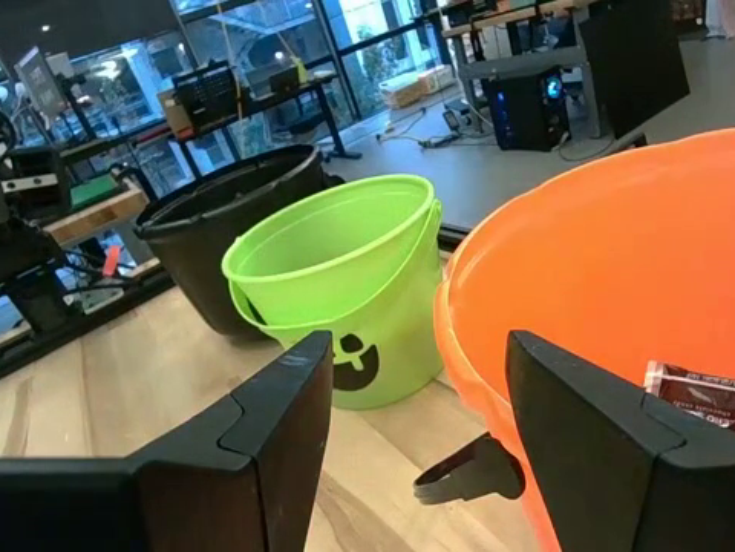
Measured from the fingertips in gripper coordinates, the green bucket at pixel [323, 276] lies 4.5 cm to the left, 4.1 cm down and 15.8 cm forward.
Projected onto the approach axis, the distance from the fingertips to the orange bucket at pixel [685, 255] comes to 11.8 cm.
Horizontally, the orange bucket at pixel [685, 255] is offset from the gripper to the right.
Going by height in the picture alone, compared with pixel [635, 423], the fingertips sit higher.
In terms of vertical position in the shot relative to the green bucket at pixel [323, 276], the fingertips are further down.
